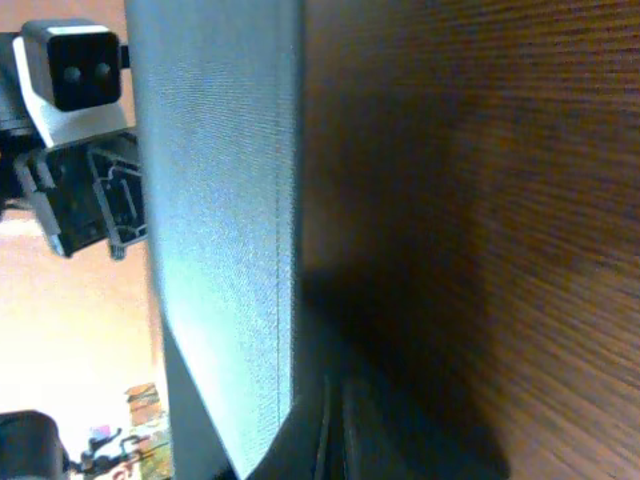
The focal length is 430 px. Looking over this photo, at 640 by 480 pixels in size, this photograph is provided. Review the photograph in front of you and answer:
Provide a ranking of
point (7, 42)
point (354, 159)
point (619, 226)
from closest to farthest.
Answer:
point (619, 226) → point (354, 159) → point (7, 42)

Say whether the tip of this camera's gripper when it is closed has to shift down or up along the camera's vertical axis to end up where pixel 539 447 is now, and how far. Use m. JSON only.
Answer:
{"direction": "down", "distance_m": 0.033}

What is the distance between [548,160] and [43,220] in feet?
0.91

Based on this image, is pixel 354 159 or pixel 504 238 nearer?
pixel 504 238

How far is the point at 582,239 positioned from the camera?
11.9cm

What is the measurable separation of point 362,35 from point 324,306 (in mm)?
144

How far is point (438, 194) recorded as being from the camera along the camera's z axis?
0.17 meters

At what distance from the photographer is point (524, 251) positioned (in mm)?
135

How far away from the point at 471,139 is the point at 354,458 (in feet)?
0.40

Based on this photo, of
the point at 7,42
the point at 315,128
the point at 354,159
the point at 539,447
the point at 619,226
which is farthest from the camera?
the point at 7,42

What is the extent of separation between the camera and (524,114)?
13.0cm

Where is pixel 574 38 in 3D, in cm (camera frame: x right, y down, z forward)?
(7.0, -5.5, 11.5)

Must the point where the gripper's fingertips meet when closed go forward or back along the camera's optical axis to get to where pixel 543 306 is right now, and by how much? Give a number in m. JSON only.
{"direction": "forward", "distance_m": 0.036}

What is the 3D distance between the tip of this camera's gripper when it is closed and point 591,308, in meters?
0.08

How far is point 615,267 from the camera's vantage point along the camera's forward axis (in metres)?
0.11

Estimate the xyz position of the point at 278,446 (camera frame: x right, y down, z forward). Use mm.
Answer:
(-6, 30, 64)

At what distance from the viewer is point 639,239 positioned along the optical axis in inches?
4.17

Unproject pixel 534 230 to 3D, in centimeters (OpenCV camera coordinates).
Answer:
(6.6, -0.3, 13.1)

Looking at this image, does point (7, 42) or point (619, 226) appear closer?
point (619, 226)

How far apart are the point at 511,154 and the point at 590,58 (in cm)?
3.4

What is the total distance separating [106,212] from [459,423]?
0.24m

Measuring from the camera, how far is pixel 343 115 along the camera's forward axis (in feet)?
0.71

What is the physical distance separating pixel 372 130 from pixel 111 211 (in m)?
0.18

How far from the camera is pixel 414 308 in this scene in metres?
0.18

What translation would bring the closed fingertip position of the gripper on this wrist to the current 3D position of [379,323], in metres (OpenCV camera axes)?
(0.025, 0.006, 0.113)

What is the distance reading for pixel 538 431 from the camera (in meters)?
0.14

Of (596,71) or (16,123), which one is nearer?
(596,71)
